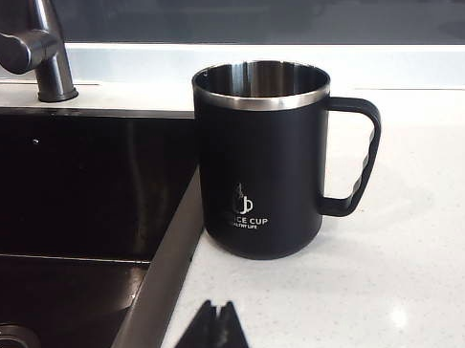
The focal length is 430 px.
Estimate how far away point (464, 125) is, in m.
0.479
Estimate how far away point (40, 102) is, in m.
0.565
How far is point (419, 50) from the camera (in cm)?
57.4
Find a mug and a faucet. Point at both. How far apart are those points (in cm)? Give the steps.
Mug: at (260, 111), depth ≈ 22.6 cm
Faucet: at (37, 49), depth ≈ 50.9 cm
Gap in the image plane ≈ 27.7 cm
Depth gap = 50.9 - 22.6 = 28.3 cm
Total distance = √(gap in the image plane² + depth gap²) = √(27.7² + 28.3²) = 39.6 cm
